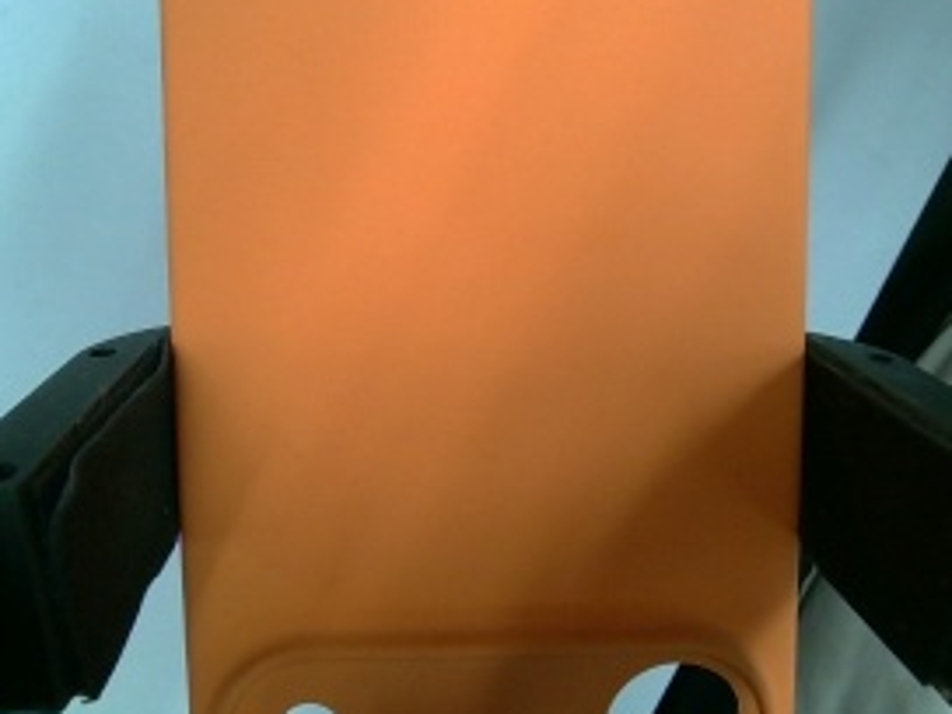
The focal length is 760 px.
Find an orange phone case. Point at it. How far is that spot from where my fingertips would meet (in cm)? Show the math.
Where the fingertips would meet: at (502, 388), depth ≈ 11.2 cm
Orange phone case: at (488, 138), depth ≈ 8.7 cm
Forward = object depth - fingertip depth = 8.7 - 11.2 = -2.5 cm
Right of the fingertips ≈ -0.4 cm
Down from the fingertips ≈ -2.9 cm
Total distance = sqrt(forward^2 + right^2 + down^2) = sqrt((-2.5)^2 + (-0.4)^2 + (-2.9)^2) = 3.8 cm
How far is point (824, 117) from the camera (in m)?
0.235
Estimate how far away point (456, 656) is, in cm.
9.0
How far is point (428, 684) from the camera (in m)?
0.090
